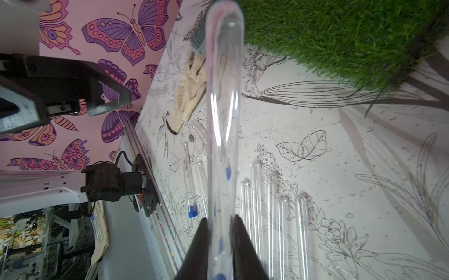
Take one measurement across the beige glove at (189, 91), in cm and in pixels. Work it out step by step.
Physical size ≈ 19.7 cm
Edges: (175, 134), (203, 54)
Size in pixels = √((203 − 175)² + (134 − 54)²) = 85 px
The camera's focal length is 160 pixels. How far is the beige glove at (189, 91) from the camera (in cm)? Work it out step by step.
Distance = focal length × physical size / size in pixels = 160 × 19.7 / 85 = 37.1 cm
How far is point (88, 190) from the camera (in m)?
0.375
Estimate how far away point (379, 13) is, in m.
0.155
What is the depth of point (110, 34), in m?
0.517
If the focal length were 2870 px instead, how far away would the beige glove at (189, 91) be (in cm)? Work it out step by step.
Distance = focal length × physical size / size in pixels = 2870 × 19.7 / 85 = 665.2 cm
